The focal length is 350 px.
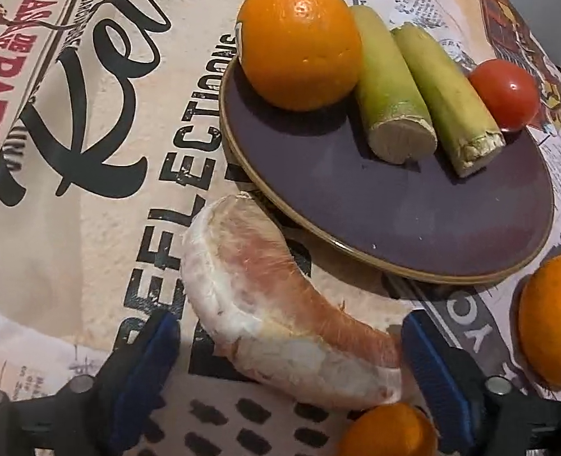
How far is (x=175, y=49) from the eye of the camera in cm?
19.4

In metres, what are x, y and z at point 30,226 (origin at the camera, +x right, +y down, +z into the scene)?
(-0.111, 0.000, 0.124)

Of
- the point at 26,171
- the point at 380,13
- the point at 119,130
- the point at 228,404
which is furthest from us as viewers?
the point at 380,13

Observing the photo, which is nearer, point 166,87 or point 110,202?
point 110,202

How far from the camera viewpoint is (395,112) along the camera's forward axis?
13.8 centimetres

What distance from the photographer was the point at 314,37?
12.0cm

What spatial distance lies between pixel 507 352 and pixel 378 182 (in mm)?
100

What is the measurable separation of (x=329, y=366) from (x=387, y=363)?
25 millimetres

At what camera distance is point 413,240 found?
136 millimetres

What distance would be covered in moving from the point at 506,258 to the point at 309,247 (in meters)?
0.089

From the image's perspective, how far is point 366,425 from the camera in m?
0.091

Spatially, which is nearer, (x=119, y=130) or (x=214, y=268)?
(x=214, y=268)

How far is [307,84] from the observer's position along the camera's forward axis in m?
0.135

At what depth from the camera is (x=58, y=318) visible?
11.2 centimetres

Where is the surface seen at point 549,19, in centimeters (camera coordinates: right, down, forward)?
(141.6, -110.6, 114.8)

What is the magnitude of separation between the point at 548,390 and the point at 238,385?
140 mm

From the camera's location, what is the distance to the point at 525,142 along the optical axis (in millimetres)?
177

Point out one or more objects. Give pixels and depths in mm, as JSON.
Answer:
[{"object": "peeled pomelo wedge", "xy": [284, 305], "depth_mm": 111}, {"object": "small orange", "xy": [386, 450], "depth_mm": 83}]
